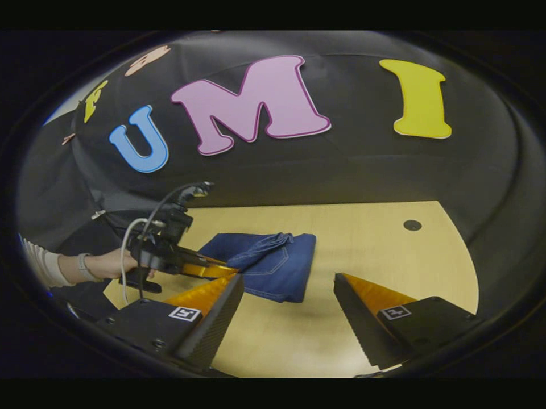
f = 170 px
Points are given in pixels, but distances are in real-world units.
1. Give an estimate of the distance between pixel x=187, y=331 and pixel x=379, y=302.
112 millimetres
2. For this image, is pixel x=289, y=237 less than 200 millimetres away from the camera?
nope
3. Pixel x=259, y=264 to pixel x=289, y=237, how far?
98 millimetres
